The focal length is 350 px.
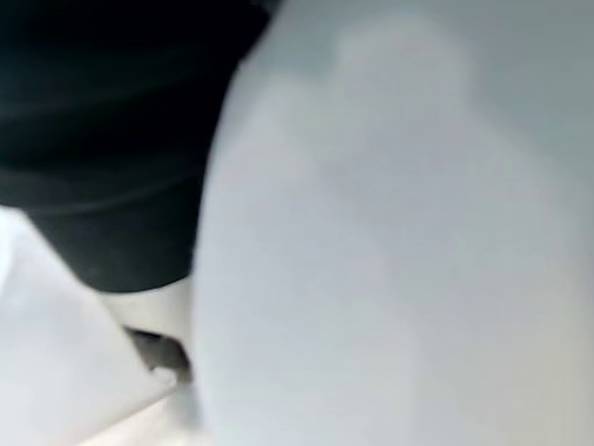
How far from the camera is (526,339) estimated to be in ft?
0.193

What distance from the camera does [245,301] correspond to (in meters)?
0.085

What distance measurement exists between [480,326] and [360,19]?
59 millimetres

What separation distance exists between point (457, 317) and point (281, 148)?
0.049 meters

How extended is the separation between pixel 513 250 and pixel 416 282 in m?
0.017

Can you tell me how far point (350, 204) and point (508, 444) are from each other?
0.170ft

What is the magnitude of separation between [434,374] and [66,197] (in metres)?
0.077

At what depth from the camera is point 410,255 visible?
0.067 meters

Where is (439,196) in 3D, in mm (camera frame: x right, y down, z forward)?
(26, -5, 64)

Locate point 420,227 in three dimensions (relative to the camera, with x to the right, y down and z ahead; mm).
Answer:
(23, 1, 66)

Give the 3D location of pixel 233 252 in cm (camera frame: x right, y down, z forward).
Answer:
(-1.5, 0.7, 8.6)

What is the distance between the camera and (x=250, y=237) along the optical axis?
8.2 cm

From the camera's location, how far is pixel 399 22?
6.3 centimetres

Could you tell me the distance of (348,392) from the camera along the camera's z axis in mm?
74

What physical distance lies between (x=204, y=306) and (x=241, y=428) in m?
0.032

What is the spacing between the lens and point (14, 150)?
0.063 m

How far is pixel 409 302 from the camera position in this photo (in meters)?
0.067

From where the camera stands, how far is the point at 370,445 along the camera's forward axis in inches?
2.90
